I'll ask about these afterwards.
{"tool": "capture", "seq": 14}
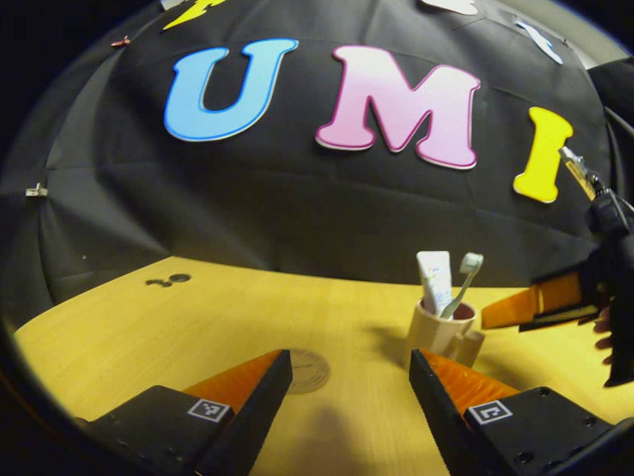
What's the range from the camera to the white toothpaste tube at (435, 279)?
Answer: 234 millimetres
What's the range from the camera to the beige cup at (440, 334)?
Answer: 213 millimetres
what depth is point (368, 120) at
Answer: 437 millimetres
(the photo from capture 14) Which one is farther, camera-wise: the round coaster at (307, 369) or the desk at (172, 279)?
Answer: the desk
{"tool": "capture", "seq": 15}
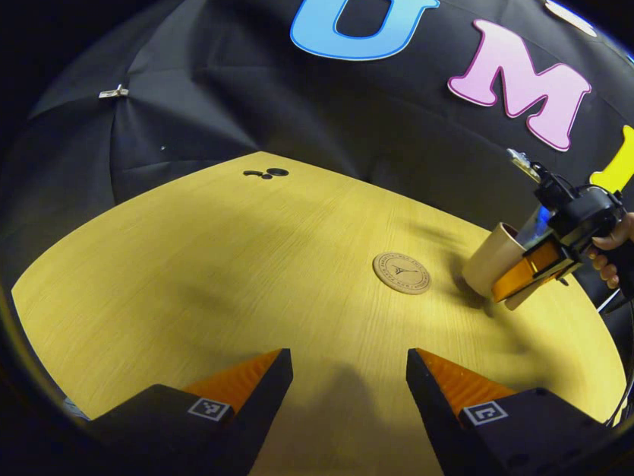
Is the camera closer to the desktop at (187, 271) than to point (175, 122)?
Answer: yep
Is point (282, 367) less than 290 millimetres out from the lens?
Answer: yep
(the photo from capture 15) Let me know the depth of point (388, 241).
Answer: 393 millimetres
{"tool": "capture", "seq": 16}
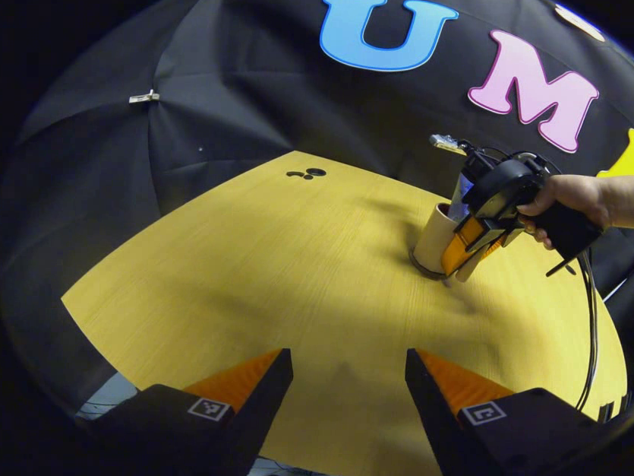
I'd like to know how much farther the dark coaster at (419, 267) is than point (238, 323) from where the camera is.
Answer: 122 millimetres
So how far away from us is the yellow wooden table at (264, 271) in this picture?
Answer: 308 millimetres
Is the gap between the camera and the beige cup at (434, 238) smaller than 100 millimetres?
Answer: nope
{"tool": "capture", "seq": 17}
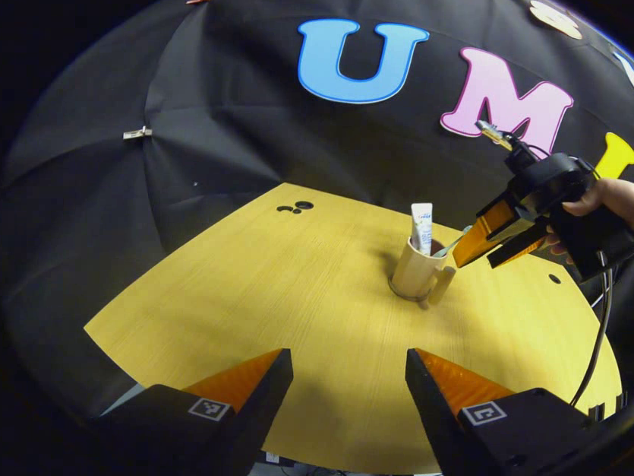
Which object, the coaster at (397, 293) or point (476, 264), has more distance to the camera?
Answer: point (476, 264)
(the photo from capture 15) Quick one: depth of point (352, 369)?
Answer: 178 millimetres
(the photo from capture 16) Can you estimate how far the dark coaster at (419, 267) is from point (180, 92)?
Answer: 779 millimetres
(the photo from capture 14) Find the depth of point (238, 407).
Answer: 75 millimetres
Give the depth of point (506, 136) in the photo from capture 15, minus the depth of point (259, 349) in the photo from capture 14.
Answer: 109 millimetres
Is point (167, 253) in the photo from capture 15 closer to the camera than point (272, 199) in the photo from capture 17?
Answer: yep
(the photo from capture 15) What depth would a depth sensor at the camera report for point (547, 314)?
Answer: 264 millimetres
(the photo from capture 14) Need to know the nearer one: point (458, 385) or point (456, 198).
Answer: point (458, 385)
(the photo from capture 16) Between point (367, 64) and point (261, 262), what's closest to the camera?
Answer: point (261, 262)
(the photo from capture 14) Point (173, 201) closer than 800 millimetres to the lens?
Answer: yep
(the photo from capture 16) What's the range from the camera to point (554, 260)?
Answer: 458 millimetres
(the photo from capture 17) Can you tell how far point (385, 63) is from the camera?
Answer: 430 millimetres
